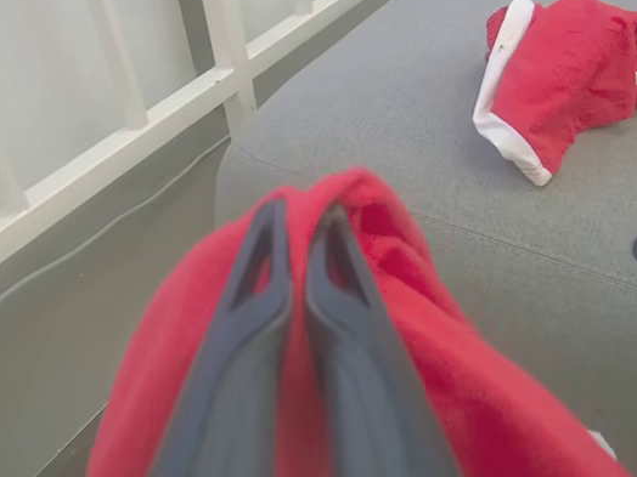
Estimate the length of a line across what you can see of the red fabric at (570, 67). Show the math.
Actual size ≈ 12.8 cm
Endpoints: (532, 15), (612, 123)
Size in the image = √((612 − 532)² + (123 − 15)²) = 134 px
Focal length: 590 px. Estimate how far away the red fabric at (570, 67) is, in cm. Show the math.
Distance = focal length × actual size ÷ size in the image = 590 × 12.8 ÷ 134 = 56.4 cm
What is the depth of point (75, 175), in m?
0.780
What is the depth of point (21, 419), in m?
0.723
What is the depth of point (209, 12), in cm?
93.7
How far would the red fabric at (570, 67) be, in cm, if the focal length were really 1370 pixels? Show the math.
Distance = focal length × actual size ÷ size in the image = 1370 × 12.8 ÷ 134 = 130.9 cm
